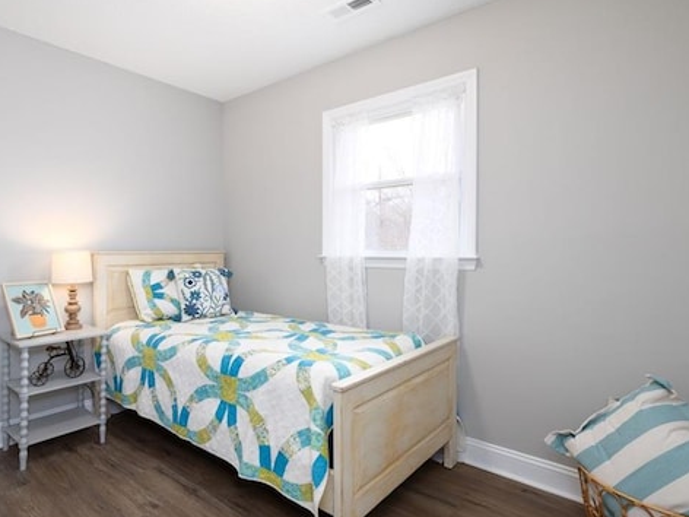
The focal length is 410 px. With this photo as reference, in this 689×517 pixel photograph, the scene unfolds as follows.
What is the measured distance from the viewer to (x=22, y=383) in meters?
2.09

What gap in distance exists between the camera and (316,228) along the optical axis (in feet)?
10.2

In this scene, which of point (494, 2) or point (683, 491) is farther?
point (494, 2)

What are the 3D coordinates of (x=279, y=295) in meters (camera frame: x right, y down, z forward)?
(-0.55, 0.31, 3.33)

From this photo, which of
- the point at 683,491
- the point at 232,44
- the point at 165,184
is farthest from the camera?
the point at 165,184

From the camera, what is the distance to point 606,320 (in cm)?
210

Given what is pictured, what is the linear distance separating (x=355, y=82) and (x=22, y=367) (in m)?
2.70

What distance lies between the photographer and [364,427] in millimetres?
1629

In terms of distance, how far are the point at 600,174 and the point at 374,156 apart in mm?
1291

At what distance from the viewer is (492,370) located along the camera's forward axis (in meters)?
2.40

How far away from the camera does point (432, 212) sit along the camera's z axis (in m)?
2.51

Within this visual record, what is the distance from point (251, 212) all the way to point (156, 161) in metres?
0.88

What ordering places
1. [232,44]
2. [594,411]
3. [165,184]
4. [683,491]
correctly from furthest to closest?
[165,184], [232,44], [594,411], [683,491]

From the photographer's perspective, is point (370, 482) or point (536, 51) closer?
point (370, 482)

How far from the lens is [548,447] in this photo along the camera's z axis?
2232 millimetres

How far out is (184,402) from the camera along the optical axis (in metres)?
2.09

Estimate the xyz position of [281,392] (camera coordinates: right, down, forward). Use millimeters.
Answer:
(-274, 559, 1702)

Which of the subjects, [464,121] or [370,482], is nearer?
[370,482]

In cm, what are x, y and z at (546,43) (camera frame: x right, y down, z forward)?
(102, -110, 223)

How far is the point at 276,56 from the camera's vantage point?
9.46 feet

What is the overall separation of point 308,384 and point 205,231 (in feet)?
7.88

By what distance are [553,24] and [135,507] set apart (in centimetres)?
313

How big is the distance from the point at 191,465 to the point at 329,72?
108 inches
